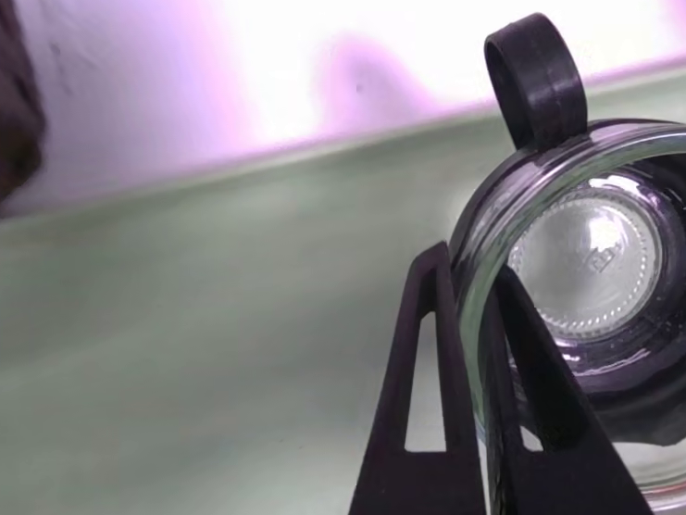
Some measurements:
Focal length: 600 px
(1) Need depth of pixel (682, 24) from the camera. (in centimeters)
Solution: 19.3 centimeters, roughly.
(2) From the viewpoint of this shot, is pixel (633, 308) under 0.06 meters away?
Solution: No.
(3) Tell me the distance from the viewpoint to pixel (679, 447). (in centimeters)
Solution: Close to 12.3 centimeters.
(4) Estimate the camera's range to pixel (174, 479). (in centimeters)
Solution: Roughly 19.2 centimeters.
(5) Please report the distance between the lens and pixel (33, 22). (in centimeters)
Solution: Looks like 21.1 centimeters.
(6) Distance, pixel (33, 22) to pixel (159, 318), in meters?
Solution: They're about 0.106 meters apart.
